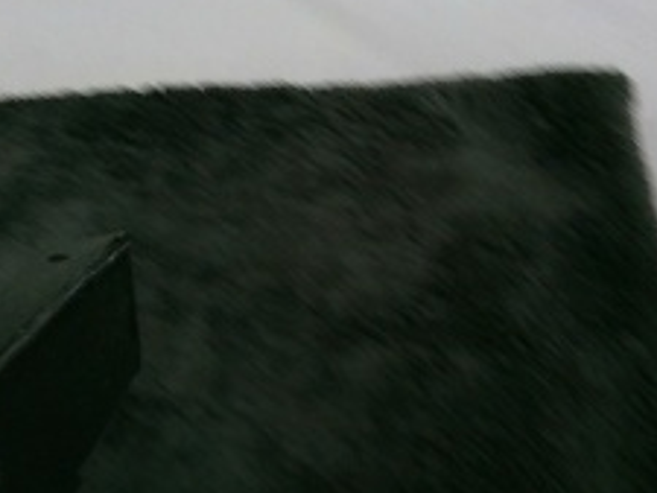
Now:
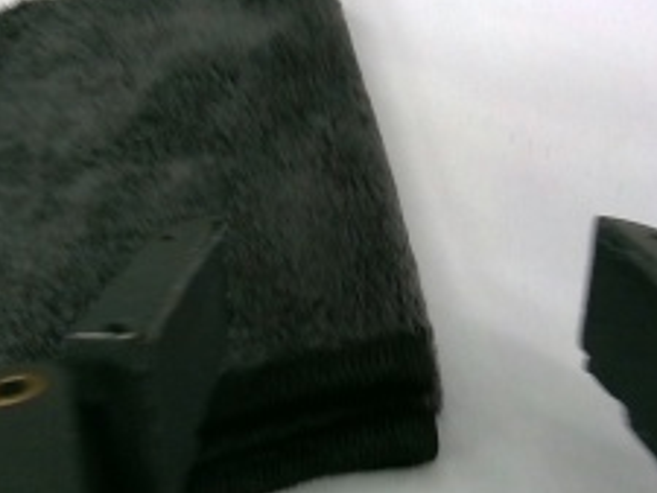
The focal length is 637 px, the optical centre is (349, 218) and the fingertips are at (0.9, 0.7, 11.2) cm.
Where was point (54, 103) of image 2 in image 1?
[323, 238]
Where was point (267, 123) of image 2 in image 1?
[571, 330]
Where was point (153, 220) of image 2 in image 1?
[448, 430]
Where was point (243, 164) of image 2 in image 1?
[547, 380]
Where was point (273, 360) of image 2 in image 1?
out of view
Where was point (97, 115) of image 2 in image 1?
[377, 269]
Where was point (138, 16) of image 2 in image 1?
[419, 145]
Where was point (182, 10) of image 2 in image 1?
[467, 148]
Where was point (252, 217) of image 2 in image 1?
[559, 452]
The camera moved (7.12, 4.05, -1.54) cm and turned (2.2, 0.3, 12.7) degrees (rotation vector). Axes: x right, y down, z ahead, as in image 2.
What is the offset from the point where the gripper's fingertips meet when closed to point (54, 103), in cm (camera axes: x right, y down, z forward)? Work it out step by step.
In image 1: (323, 238)
Lens distortion: small
With the camera's turn undone = (323, 238) rotated by (-2.2, -0.3, -12.7) degrees = (327, 268)
Shift in x = 327 − 54 = 273 px
Pixels from centre = 327 − 349 = -22 px
Depth = (focal length × move right − pixels from centre × move ahead) / shift = (637 × 7.12 − (-22) × (-1.54)) / 273 = (4535.44 − 33.88) / 273 = 4501.56 / 273 = 16.5 cm
Right of the camera = (x − centre x) × depth / focal length = (54 − 349) × 16.5 / 637 = -7.6 cm
Down from the camera = (y − centre y) × depth / focal length = (103 − 218) × 16.5 / 637 = -3.0 cm
Offset = (right, down, depth) − fingertips = (-7.6, -3.0, 16.5) − (0.9, 0.7, 11.2) = (-8.5, -3.7, 5.3) cm
Between the fingers? no
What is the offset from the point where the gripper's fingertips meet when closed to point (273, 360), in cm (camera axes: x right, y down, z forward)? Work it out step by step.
In image 1: out of view, so can't triangulate
Depth ≈ 9.7 cm
Right of the camera = (x − centre x) × depth / focal length = (273 − 349) × 9.7 / 637 = -1.2 cm
Down from the camera = (y − centre y) × depth / focal length = (360 − 218) × 9.7 / 637 = 2.2 cm
Offset = (right, down, depth) − fingertips = (-1.2, 2.2, 9.7) − (0.9, 0.7, 11.2) = (-2.1, 1.5, -1.5) cm
Between the fingers? maybe
